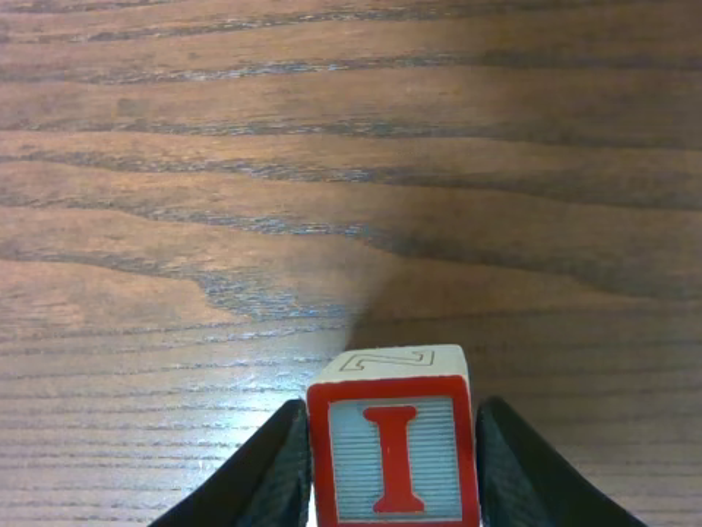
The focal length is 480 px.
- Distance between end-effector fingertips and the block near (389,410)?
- approximately 0.7 inches
